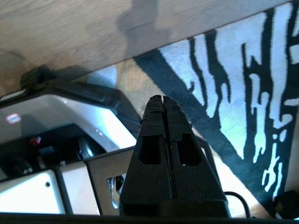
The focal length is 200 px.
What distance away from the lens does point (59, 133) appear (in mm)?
528

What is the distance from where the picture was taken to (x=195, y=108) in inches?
33.41

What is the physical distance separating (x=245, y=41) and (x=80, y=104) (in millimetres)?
591

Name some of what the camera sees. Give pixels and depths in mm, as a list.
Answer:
- black-and-white rug (239, 93): 831 mm

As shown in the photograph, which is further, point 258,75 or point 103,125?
point 258,75

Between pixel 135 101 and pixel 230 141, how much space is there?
0.530 meters

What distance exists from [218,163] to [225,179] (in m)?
0.160

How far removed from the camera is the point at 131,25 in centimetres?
62.6

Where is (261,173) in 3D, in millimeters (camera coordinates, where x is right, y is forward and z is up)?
(653, 1182, -361)

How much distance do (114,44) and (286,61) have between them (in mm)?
641

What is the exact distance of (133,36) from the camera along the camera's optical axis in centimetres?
64.8

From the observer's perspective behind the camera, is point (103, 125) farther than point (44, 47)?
No

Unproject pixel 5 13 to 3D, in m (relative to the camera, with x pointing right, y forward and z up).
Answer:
(-0.416, 0.562, 0.285)

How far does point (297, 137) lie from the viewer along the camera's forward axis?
1.042m

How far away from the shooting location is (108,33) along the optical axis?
632mm

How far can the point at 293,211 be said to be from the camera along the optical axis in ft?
4.274

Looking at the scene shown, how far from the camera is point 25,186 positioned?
13.78 inches

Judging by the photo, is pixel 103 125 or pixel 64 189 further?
pixel 103 125
